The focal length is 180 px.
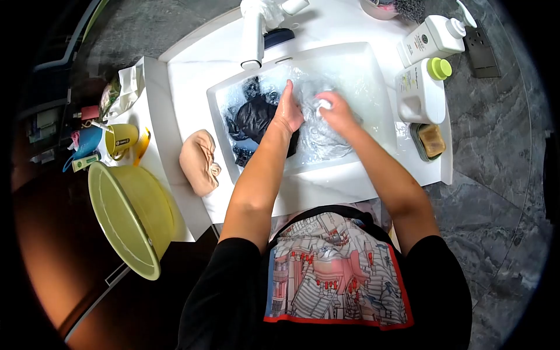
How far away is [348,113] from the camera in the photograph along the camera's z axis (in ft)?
1.211

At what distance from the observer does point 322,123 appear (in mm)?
456

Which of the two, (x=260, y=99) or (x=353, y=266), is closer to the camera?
(x=353, y=266)

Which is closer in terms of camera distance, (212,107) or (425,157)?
(425,157)

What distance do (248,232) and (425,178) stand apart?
0.496 meters

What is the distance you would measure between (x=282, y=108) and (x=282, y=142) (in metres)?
0.090

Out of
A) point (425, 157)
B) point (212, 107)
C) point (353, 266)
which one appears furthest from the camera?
point (212, 107)

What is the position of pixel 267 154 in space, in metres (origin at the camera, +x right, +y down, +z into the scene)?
(-0.038, -0.051, 0.374)

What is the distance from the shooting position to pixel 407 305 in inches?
5.02

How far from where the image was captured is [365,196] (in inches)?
19.44

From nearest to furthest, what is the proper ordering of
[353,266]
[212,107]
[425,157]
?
[353,266], [425,157], [212,107]

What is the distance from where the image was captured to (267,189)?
0.348 metres

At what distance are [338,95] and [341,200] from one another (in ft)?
0.942

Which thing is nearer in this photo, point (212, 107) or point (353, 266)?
point (353, 266)

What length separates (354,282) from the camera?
177 mm

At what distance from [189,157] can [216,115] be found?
0.154 meters

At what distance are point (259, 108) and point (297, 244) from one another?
1.245 feet

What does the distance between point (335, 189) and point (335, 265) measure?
300mm

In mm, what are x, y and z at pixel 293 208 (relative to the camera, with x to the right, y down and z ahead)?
(24, 89, 526)

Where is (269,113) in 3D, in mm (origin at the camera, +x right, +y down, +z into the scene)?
(-45, -188, 496)

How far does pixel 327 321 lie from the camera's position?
0.154 meters

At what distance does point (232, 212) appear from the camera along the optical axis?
0.318 meters

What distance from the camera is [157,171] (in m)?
0.446
